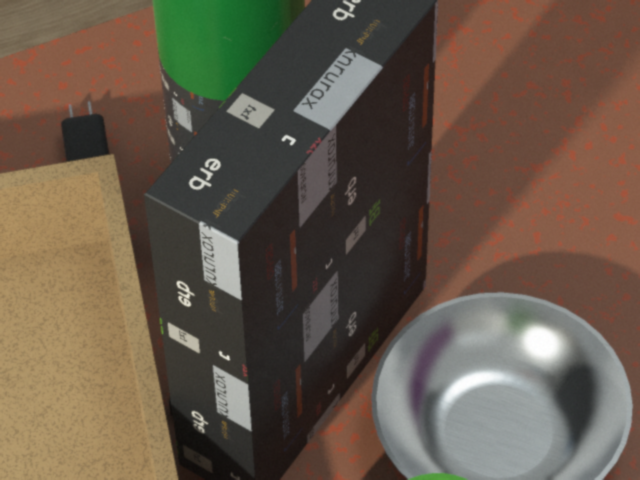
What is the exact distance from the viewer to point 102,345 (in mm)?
1414

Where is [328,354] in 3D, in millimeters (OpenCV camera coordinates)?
(5, 67, 1331)

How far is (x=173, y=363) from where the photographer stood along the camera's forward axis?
49.95 inches

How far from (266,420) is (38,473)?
16.1cm

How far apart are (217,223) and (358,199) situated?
140 millimetres

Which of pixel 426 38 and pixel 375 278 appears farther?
pixel 375 278

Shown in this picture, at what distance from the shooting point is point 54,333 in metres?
1.42

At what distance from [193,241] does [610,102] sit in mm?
462

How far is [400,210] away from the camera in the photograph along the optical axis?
1324 mm

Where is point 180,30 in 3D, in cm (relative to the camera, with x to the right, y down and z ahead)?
(-7.9, -11.8, 129.1)

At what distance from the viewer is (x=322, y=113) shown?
1171 mm

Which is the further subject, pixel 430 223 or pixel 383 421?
pixel 430 223

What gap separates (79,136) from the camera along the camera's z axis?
4.882 feet

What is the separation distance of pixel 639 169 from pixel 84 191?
36.2 centimetres

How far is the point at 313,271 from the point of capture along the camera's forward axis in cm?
124.1

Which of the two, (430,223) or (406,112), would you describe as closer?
(406,112)

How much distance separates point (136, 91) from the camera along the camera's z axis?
153.3 cm
